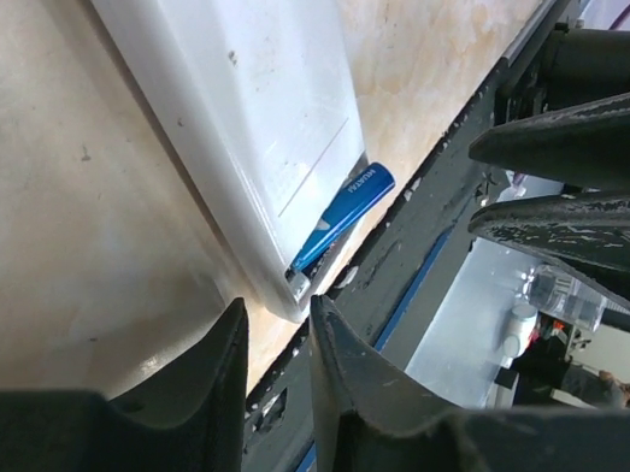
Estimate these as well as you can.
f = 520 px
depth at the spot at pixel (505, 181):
15.6 in
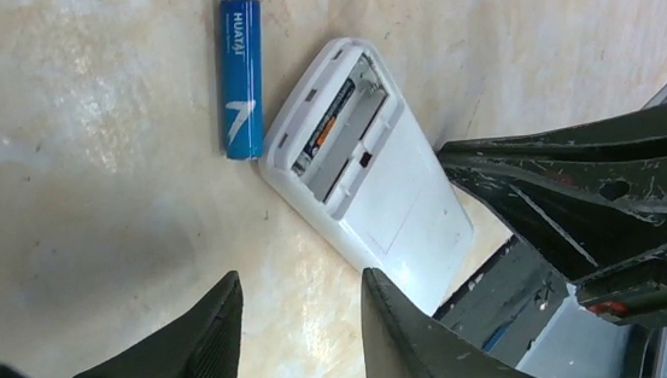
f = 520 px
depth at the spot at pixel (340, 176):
6.6 in
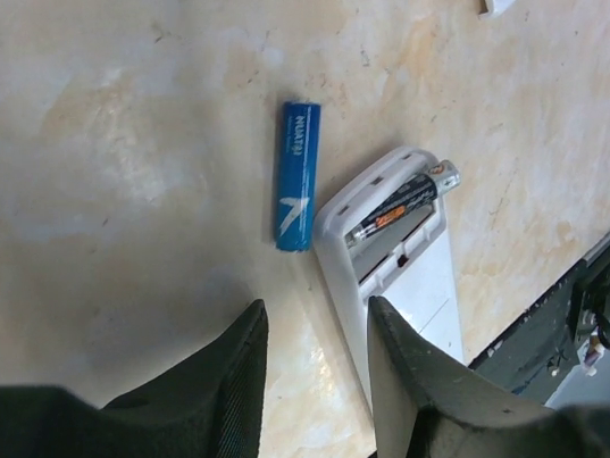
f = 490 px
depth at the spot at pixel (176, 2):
4.3 in
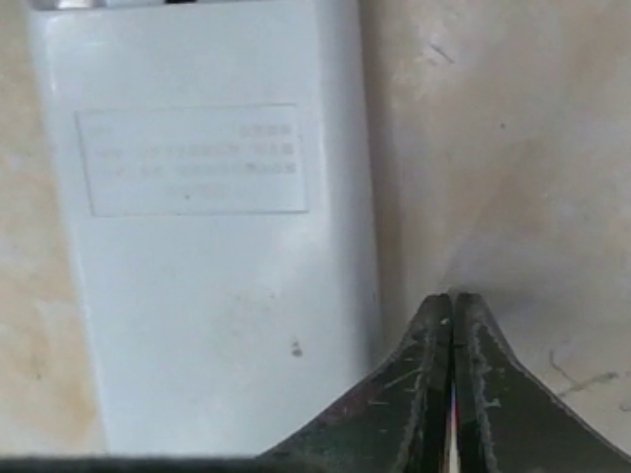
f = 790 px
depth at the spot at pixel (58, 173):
5.6 in
